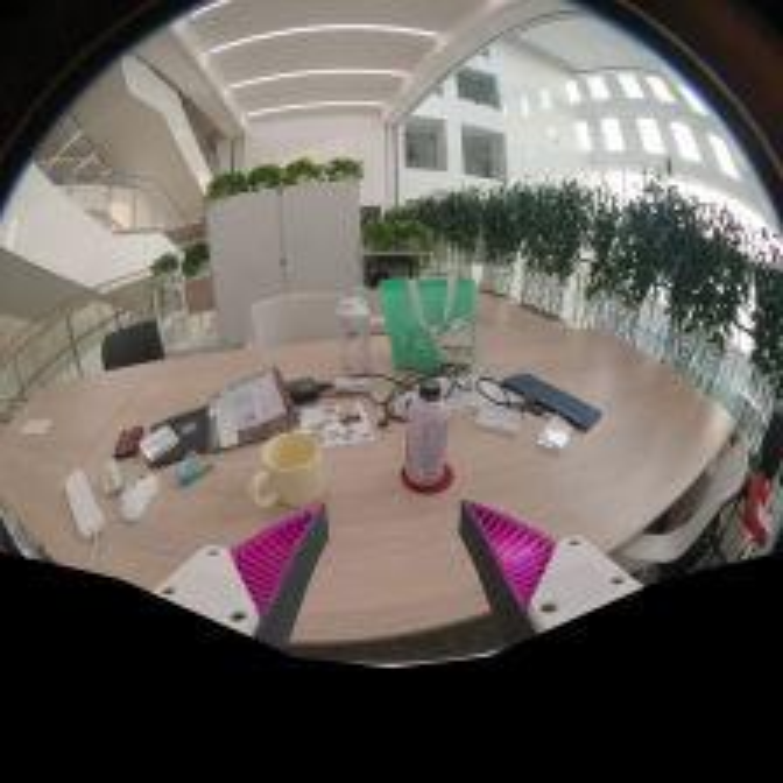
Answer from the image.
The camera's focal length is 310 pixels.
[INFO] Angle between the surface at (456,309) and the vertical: 5°
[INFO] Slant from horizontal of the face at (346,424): 1°
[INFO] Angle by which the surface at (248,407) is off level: 14°
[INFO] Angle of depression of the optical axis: 29°
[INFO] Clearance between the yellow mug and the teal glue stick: 12.5 cm
